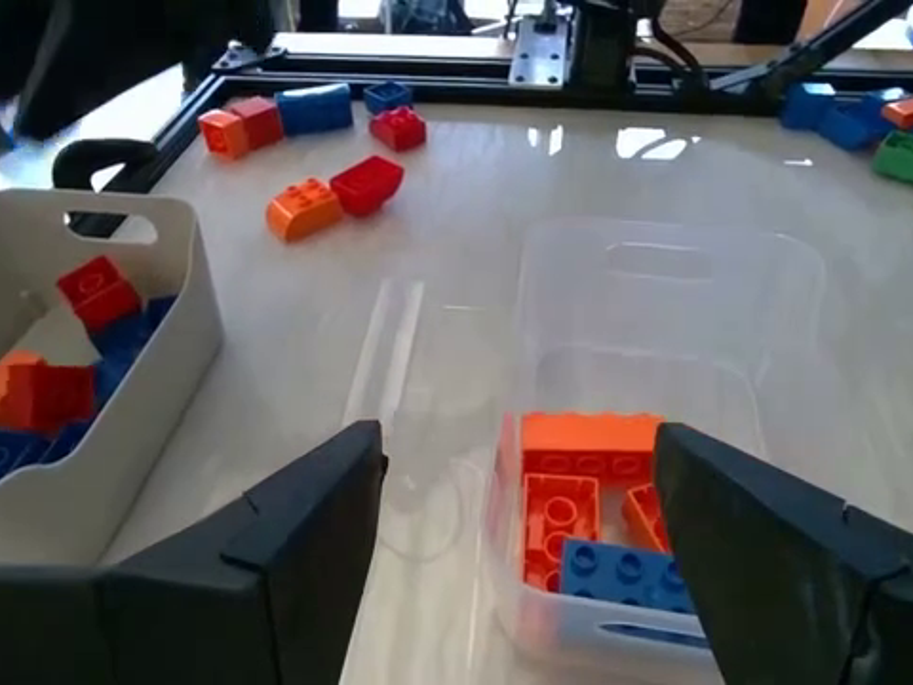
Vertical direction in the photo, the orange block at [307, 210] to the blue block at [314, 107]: up.
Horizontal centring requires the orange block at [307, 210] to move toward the right.
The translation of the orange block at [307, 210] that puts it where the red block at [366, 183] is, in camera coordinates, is 4.0 cm right, 2.3 cm up and 1.7 cm forward.
